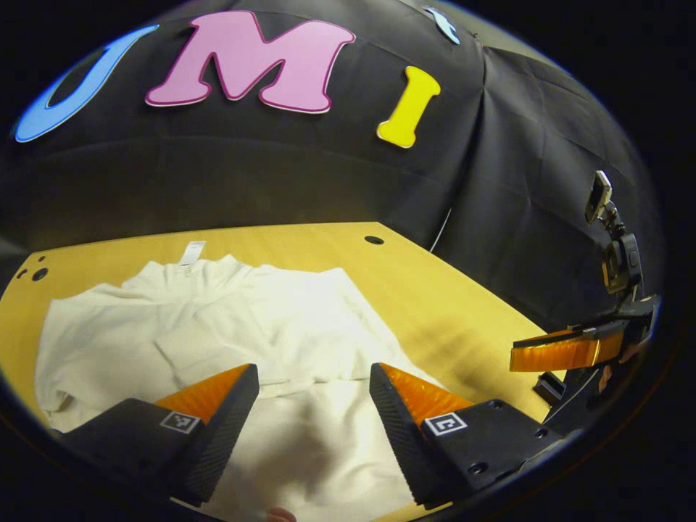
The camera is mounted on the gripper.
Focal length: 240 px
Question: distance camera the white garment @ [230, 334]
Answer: 20.7 centimetres

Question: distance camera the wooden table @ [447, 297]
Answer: 41.5 centimetres

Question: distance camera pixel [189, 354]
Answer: 17.0 centimetres

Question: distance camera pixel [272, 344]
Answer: 21.7 centimetres

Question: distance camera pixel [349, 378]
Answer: 21.0 centimetres

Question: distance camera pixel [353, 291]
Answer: 34.7 centimetres

